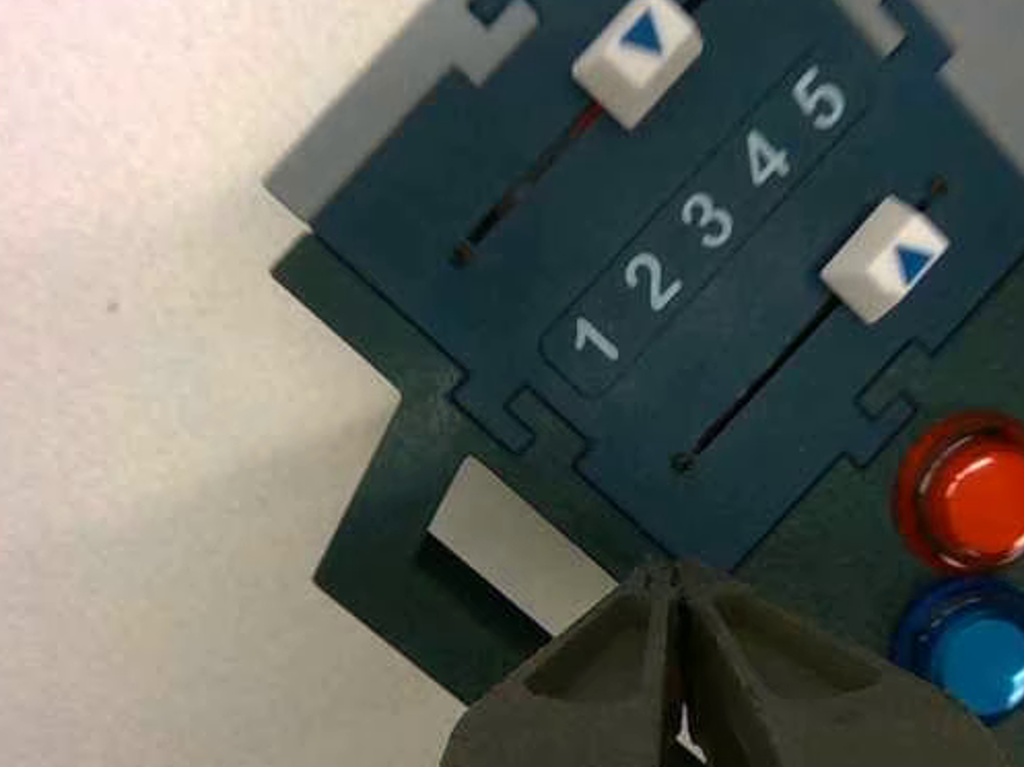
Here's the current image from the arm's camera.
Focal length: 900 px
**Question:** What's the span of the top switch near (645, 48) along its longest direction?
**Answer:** The actual length of the top switch near (645, 48) is close to 2.0 cm.

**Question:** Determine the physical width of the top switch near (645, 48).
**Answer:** The top switch near (645, 48) has a width of 1.4 cm.

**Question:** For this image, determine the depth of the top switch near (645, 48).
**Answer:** The estimated depth of the top switch near (645, 48) from the camera is 14.3 cm.

